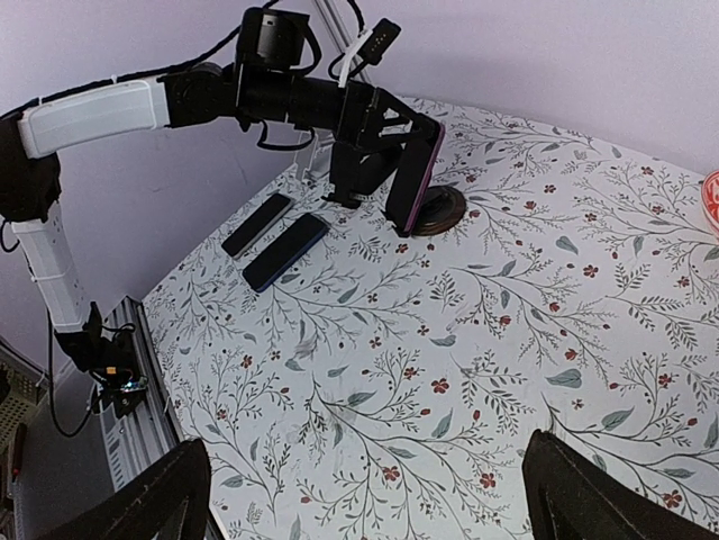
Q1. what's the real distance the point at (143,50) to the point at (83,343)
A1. 52.7cm

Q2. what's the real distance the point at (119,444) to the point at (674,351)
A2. 71.2cm

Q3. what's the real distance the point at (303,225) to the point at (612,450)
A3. 51.2cm

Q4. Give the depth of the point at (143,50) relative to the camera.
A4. 55.5cm

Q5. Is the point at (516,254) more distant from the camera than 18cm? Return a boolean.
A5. true

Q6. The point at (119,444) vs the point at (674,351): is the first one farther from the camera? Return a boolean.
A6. true

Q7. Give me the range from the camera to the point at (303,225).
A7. 60.0cm

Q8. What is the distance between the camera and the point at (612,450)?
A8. 24.5cm

